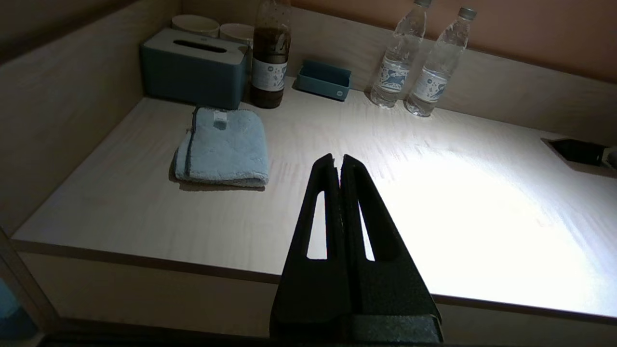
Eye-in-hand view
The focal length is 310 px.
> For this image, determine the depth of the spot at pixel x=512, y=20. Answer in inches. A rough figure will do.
around 26 in
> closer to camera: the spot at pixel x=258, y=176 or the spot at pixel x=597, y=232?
the spot at pixel x=258, y=176
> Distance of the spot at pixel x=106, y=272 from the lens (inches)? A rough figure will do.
around 13 in
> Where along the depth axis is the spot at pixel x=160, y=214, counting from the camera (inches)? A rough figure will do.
around 14 in
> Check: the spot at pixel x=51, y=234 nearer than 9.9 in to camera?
no
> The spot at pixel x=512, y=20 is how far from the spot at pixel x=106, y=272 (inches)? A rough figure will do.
around 34 in
